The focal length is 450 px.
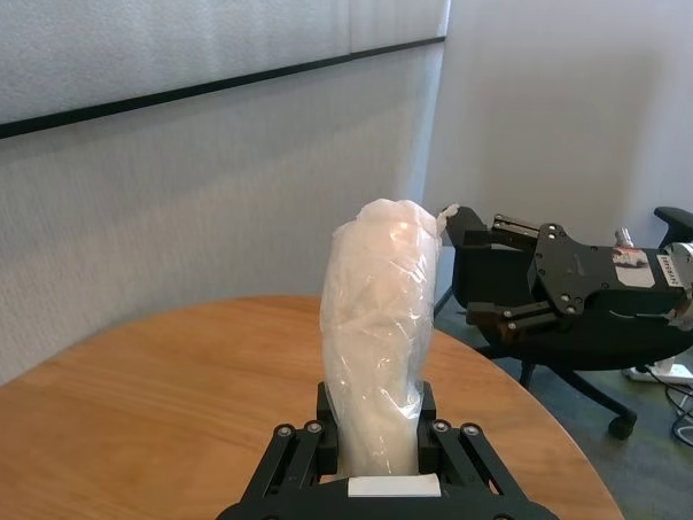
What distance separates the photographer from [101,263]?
0.515m

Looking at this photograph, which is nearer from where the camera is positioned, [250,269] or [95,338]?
[95,338]

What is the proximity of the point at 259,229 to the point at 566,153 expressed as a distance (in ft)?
2.604

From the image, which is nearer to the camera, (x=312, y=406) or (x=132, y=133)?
(x=312, y=406)

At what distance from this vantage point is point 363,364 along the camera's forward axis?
0.495 ft

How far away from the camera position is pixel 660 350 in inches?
34.96

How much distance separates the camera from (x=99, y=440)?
39.9cm

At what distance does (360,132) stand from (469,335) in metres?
0.929

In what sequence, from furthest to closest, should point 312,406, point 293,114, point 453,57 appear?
point 453,57 → point 293,114 → point 312,406

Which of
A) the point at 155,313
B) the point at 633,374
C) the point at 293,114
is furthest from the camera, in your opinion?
the point at 633,374

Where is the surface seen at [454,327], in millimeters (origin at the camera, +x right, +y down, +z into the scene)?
(391, 245, 1619)

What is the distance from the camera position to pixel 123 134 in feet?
1.632

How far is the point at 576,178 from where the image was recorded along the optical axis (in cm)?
111.1

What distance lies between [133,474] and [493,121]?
1.075 metres

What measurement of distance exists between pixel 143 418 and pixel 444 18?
106.1cm

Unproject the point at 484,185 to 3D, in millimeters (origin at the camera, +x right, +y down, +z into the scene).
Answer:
(370, -199, 1206)

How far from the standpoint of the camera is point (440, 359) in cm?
48.2

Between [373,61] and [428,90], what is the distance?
1.010 ft

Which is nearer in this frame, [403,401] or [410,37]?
[403,401]

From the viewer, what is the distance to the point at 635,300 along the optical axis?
1.096 ft

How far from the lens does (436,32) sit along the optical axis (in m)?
1.058

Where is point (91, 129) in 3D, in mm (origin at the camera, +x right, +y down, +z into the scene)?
(-264, -135, 465)

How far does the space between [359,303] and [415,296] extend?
2.1 cm
